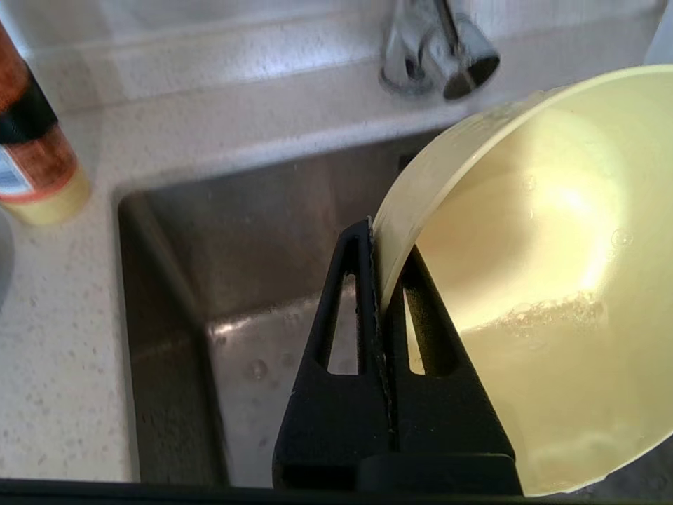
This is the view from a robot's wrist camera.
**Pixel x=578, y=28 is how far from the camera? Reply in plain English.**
Pixel x=578, y=28 appears at a camera distance of 47.0 cm.

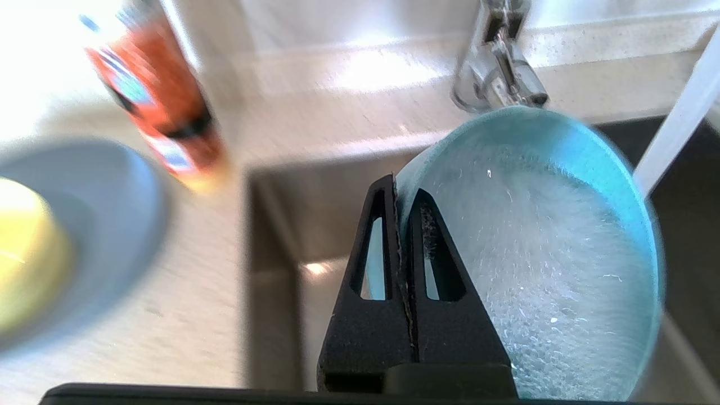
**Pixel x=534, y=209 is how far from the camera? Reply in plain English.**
Pixel x=534, y=209 appears at a camera distance of 16.3 cm.

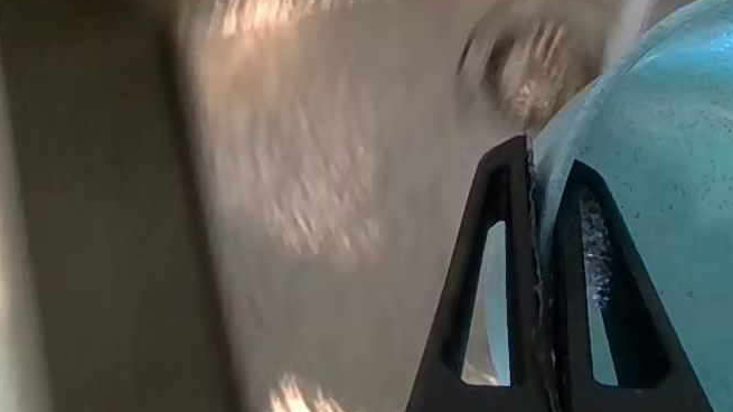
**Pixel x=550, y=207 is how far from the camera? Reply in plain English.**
Pixel x=550, y=207 appears at a camera distance of 10.9 cm.

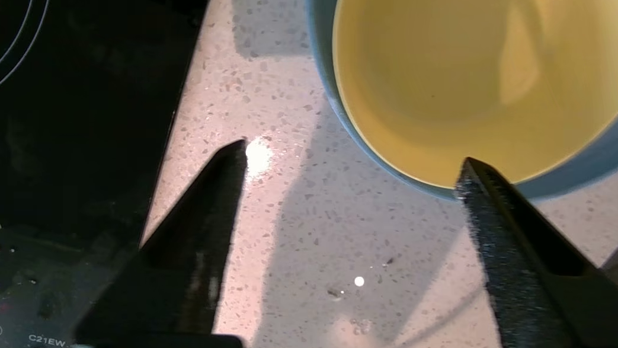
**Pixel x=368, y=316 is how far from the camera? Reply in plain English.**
Pixel x=368, y=316 appears at a camera distance of 25.1 cm.

